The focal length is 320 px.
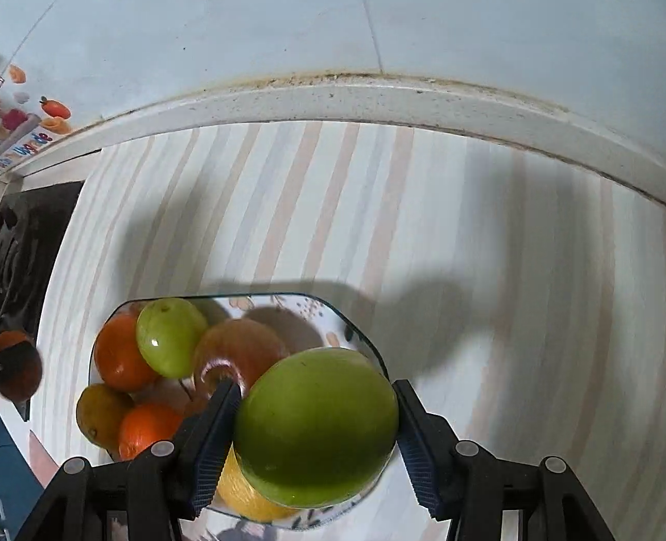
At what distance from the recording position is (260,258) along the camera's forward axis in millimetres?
242

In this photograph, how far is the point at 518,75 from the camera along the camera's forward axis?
163 mm

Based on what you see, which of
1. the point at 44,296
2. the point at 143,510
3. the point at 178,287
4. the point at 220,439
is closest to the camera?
the point at 143,510

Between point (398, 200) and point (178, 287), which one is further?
point (178, 287)

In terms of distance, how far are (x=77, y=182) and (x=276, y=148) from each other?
1.211ft

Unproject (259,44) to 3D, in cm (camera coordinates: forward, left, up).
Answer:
(19.9, 5.3, 17.9)

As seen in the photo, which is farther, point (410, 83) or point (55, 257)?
point (55, 257)

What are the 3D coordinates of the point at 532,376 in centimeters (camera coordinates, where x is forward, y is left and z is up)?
(17.1, -13.2, -6.5)

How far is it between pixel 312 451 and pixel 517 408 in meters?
0.163

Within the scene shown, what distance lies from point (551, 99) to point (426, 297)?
0.592ft

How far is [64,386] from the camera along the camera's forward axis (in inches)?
10.69

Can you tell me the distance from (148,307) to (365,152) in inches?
7.89

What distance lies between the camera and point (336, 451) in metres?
0.073

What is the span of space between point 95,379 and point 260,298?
0.196m

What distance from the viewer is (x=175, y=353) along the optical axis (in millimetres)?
178

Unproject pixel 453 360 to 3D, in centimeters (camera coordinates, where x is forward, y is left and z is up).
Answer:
(18.8, -7.7, -5.6)

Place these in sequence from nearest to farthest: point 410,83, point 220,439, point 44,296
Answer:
point 220,439 < point 410,83 < point 44,296

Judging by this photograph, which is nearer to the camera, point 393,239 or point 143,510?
point 143,510

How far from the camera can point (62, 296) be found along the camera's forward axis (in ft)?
1.025

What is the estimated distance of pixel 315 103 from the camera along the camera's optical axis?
248mm

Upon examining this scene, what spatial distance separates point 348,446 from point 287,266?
0.172 m

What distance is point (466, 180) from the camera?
219 mm

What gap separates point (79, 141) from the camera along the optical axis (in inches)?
14.09
